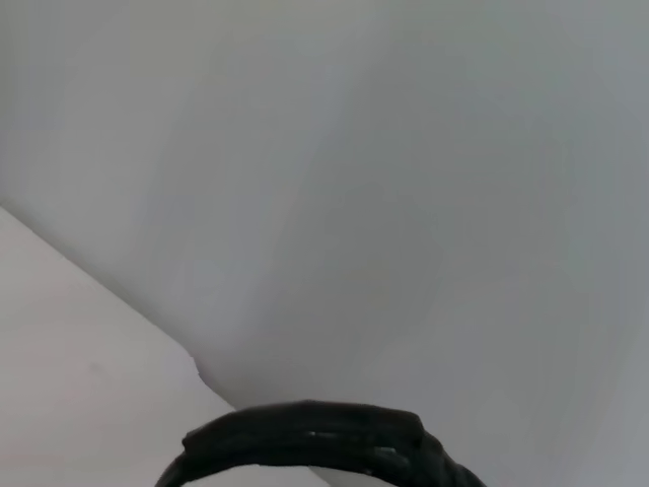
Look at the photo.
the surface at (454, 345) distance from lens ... 17.8 inches.
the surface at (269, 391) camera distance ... 21.5 inches.
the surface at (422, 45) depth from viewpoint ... 18.1 inches.
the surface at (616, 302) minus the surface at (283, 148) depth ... -5.6 inches.
